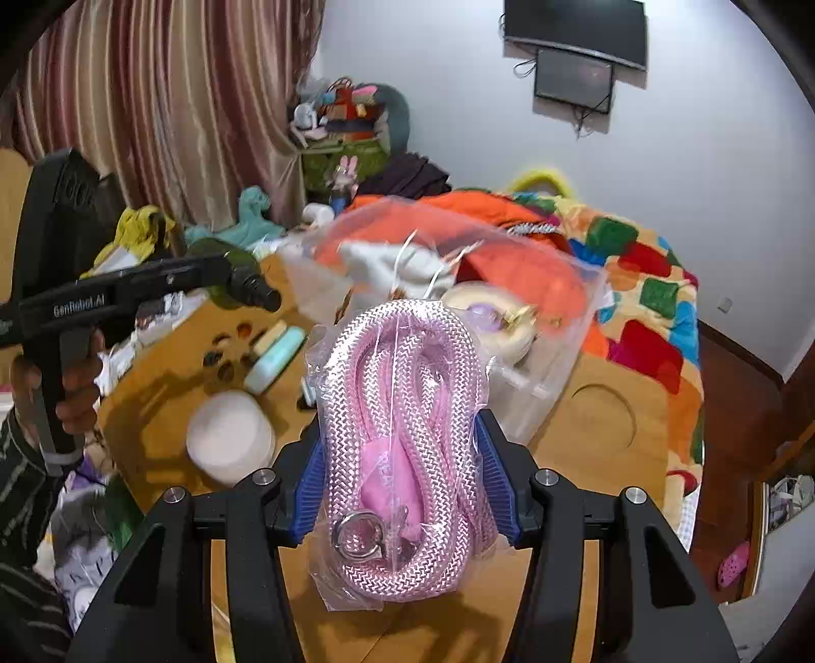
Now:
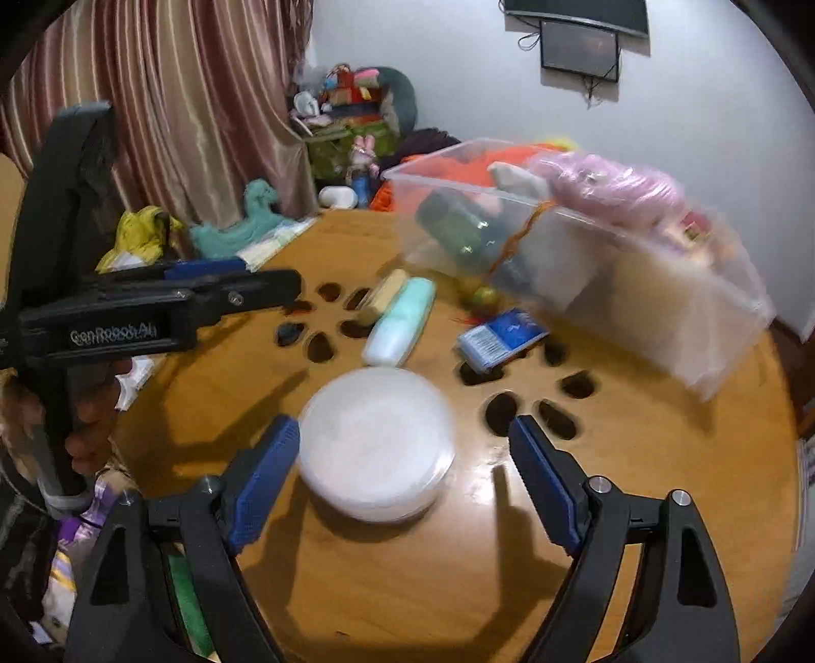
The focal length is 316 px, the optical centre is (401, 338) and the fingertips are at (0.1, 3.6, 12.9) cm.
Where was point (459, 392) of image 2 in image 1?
[294, 415]
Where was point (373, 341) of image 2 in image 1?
[250, 374]
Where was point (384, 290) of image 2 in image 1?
[267, 336]
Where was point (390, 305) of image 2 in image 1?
[268, 348]
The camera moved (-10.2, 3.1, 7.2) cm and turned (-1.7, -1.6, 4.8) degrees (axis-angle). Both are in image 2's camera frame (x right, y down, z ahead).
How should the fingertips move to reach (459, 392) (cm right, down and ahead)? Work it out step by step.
Same point in image 1: (294, 415)
Lens distortion: too large to triangulate
Depth by eye ≈ 15.9 cm
Right of the camera = (x − centre x) × depth ÷ focal length = (459 − 401) × 15.9 ÷ 316 = 2.9 cm
Down from the camera = (y − centre y) × depth ÷ focal length = (392 − 338) × 15.9 ÷ 316 = 2.7 cm
From the fingertips = (right, down, depth) − fingertips = (2.9, 2.7, 15.9) − (0.1, 3.6, 12.9) = (2.8, -0.9, 3.0) cm
Is that point where the fingertips would close? no
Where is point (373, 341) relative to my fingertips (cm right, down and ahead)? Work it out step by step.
Same point in image 1: (250, 374)
Lens distortion: too large to triangulate
Depth by eye ≈ 17.4 cm
Right of the camera = (x − centre x) × depth ÷ focal length = (373 − 401) × 17.4 ÷ 316 = -1.5 cm
Down from the camera = (y − centre y) × depth ÷ focal length = (341 − 338) × 17.4 ÷ 316 = 0.2 cm
From the fingertips = (right, down, depth) − fingertips = (-1.5, 0.2, 17.4) − (0.1, 3.6, 12.9) = (-1.6, -3.4, 4.5) cm
Is that point where the fingertips would close? no
